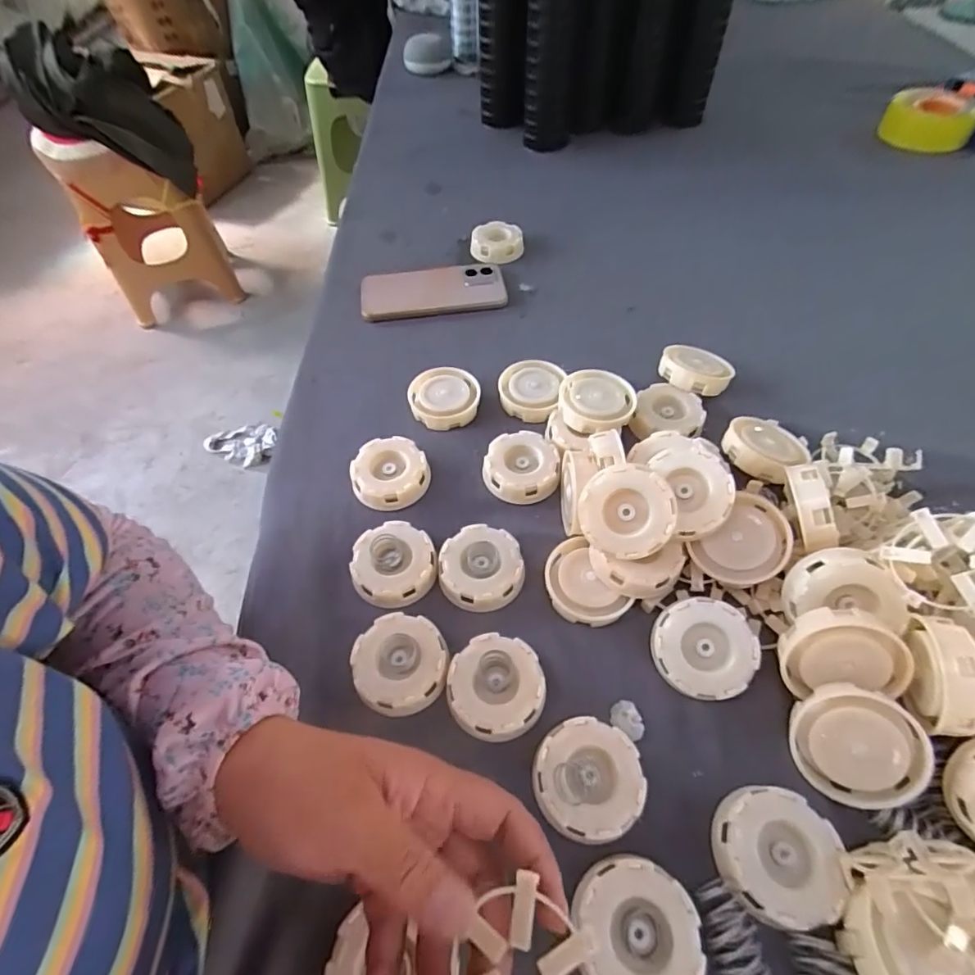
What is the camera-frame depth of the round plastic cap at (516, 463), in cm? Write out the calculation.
Opposite edges: (481, 467), (560, 467)
True span across the view ~ 6.8 cm
Apparent span = 560 - 481 = 79 px
Focal length ~ 510 px
Distance = focal length * true span / apparent span = 510 * 6.8 / 79 = 43.9 cm
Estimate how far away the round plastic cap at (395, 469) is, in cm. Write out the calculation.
Opposite edges: (349, 473), (431, 473)
True span across the view ~ 7.1 cm
Apparent span = 431 - 349 = 82 px
Distance = focal length * true span / apparent span = 510 * 7.1 / 82 = 44.2 cm
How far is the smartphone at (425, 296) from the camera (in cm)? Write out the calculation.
Opposite edges: (359, 299), (505, 282)
True span across the view ~ 17.2 cm
Apparent span = sqrt((505 - 359)**2 + (299 - 282)**2) = 147 px
Distance = focal length * true span / apparent span = 510 * 17.2 / 147 = 59.7 cm
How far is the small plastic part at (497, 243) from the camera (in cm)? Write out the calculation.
Opposite edges: (470, 243), (523, 243)
True span across the view ~ 6.9 cm
Apparent span = 523 - 470 = 53 px
Distance = focal length * true span / apparent span = 510 * 6.9 / 53 = 66.4 cm
